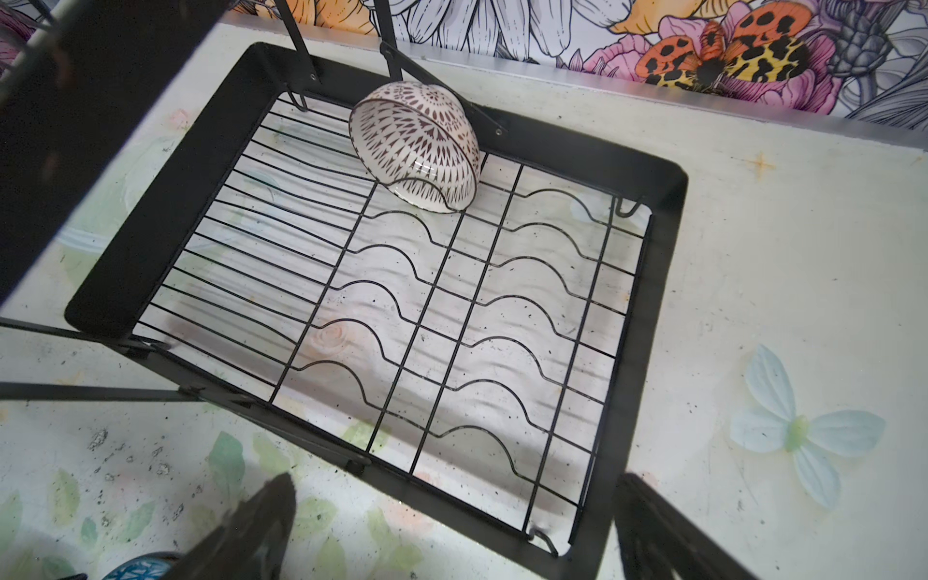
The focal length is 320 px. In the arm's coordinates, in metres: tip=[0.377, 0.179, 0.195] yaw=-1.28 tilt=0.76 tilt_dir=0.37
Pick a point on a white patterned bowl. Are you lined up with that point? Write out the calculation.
White patterned bowl: at (413, 139)
Going straight down, the gripper lands at: (467, 439)
Error right in the image ≈ -0.045 m
Error up in the image ≈ 0.245 m
Image right, in the arm's axes = (cos(yaw), sin(yaw)) = (cos(-1.28), sin(-1.28)) = (0.287, -0.958)
Image up, in the arm's axes = (-sin(yaw), cos(yaw)) = (0.958, 0.287)
Move = error right × image right + error up × image up = -0.045 × (0.287, -0.958) + 0.245 × (0.958, 0.287) = (0.222, 0.113) m
Goal = tip + move = (0.377, 0.179) + (0.222, 0.113) = (0.599, 0.292) m
Distance to move = √(0.222² + 0.113²) = 0.249 m
Lined up (within 0.02 m)? 0.249 ≥ 0.02, so no
